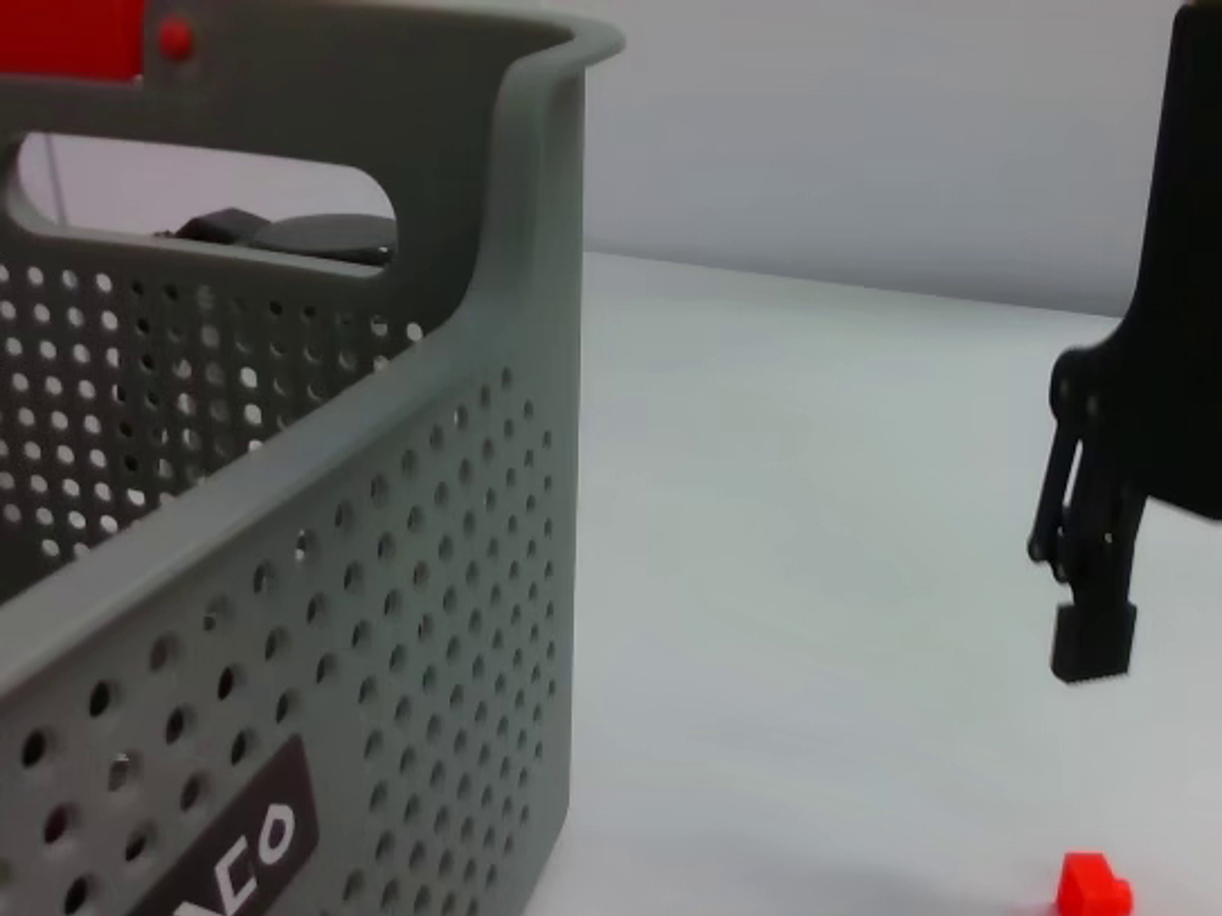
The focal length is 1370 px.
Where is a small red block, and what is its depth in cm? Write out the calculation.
Pixel: (1094, 896)
Edges: (1056, 900), (1133, 900)
Apparent size = 1133 - 1056 = 77 px
Physical size ≈ 1.8 cm
Depth = focal length * physical size / apparent size = 1370 * 1.8 / 77 = 32.0 cm
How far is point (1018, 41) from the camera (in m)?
0.739
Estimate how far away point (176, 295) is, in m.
0.357
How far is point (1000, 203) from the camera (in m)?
0.778
